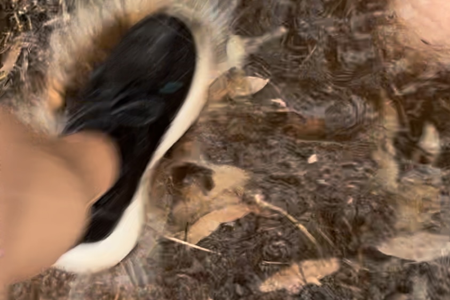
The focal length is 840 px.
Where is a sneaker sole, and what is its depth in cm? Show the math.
Position in the image: (139, 202)
Edges: (90, 271), (208, 41)
Size in the image = √((208 − 90)² + (271 − 41)²) = 259 px
Physical size ≈ 24.9 cm
Distance = focal length × physical size / size in the image = 840 × 24.9 / 259 = 80.8 cm
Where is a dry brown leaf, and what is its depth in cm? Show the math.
Position in the image: (300, 275)
Edges: (259, 290), (339, 262)
Size in the image = √((339 − 259)² + (290 − 262)²) = 85 px
Physical size ≈ 8.0 cm
Distance = focal length × physical size / size in the image = 840 × 8.0 / 85 = 79.1 cm
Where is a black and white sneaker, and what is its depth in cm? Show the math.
Position in the image: (135, 126)
Edges: (89, 271), (172, 17)
Size in the image = √((172 − 89)² + (271 − 17)²) = 267 px
Physical size ≈ 26.2 cm
Distance = focal length × physical size / size in the image = 840 × 26.2 / 267 = 82.4 cm
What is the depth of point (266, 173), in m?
0.809
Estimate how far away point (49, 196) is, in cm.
68.4
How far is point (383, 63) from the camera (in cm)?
79.5
